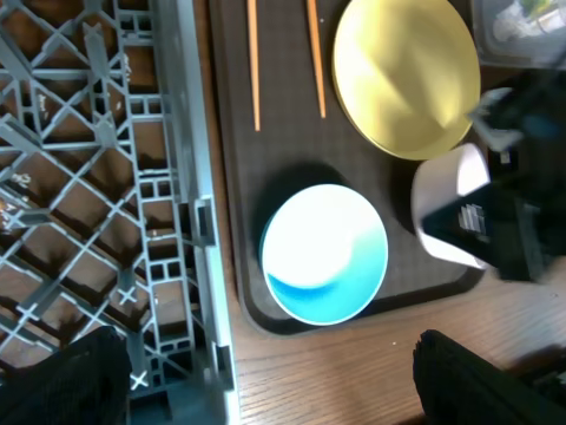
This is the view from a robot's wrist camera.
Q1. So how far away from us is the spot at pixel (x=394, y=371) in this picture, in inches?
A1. Around 16.4 inches.

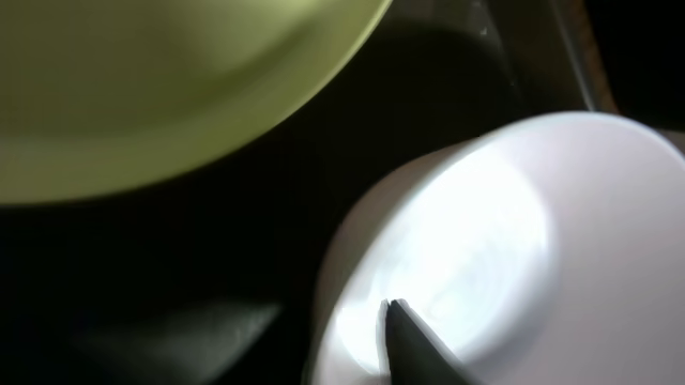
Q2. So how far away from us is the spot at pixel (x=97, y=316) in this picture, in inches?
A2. Around 3.8 inches.

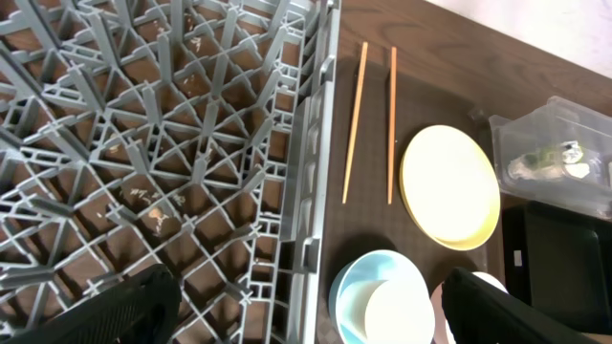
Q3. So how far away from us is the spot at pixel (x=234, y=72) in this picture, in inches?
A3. Around 14.6 inches.

